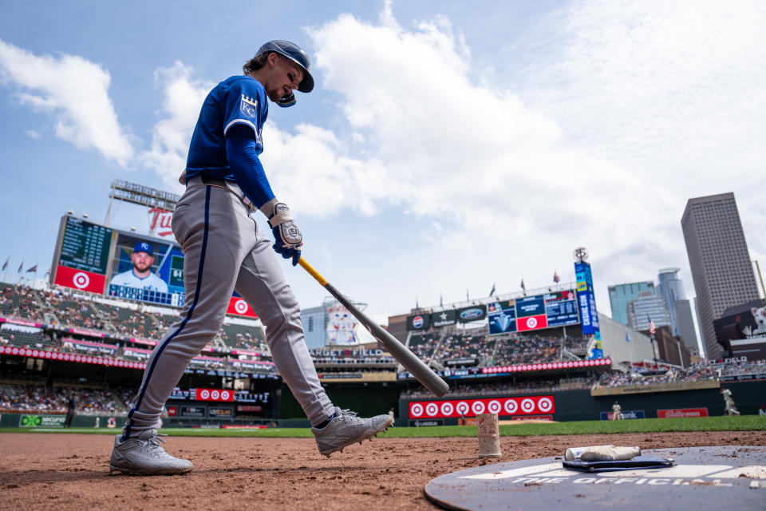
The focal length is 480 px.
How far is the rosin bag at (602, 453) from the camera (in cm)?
250.4
